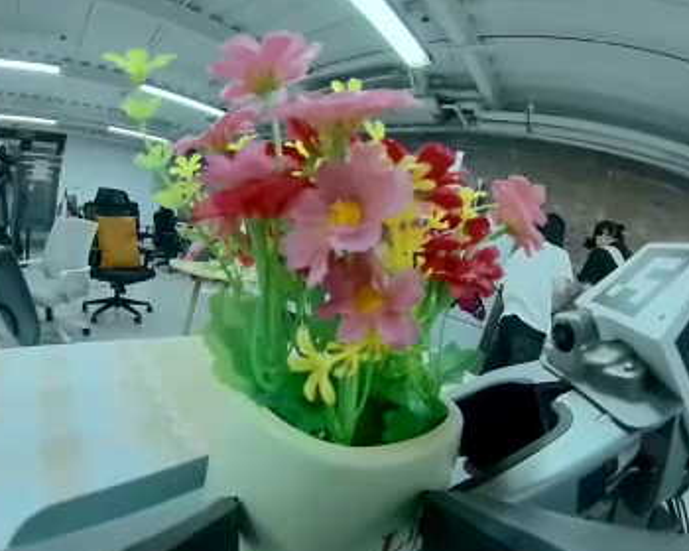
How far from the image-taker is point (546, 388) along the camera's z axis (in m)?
0.157

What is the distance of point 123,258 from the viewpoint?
7.751 feet

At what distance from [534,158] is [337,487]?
3444mm

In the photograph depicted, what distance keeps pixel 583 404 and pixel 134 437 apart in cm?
29.0

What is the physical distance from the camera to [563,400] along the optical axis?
0.430ft

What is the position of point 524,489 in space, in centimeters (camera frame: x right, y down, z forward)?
(7.0, 7.6, 8.3)

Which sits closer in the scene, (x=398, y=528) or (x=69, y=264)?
(x=398, y=528)

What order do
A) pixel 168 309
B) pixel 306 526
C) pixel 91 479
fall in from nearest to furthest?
pixel 306 526 → pixel 91 479 → pixel 168 309

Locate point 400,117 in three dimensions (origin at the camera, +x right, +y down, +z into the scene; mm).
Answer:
(635, -1828, 3374)

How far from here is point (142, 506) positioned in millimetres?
110

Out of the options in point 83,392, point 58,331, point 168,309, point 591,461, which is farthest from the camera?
point 168,309

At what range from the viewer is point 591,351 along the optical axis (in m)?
0.142

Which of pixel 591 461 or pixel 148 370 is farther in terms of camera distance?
pixel 148 370

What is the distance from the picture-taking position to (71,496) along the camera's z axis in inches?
3.73

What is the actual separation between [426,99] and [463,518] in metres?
3.403

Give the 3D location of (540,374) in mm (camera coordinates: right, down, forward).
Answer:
(132, 59, 171)

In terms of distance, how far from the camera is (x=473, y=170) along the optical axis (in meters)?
3.052

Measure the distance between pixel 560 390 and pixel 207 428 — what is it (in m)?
0.258

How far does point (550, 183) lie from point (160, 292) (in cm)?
443.8

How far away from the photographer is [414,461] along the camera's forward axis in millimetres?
72

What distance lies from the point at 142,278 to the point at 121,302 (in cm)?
31.8

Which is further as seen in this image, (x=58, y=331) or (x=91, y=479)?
(x=58, y=331)

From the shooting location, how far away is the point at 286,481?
0.065 meters
